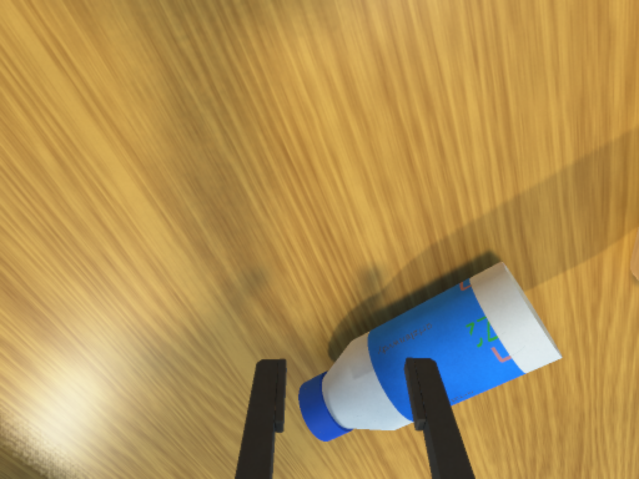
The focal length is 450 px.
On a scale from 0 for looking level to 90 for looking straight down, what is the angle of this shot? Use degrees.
~56°
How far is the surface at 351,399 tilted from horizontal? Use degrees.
~47°
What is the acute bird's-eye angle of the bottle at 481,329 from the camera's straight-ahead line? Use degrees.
~53°
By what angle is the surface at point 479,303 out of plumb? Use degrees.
~15°
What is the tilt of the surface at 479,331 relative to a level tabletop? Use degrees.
~50°
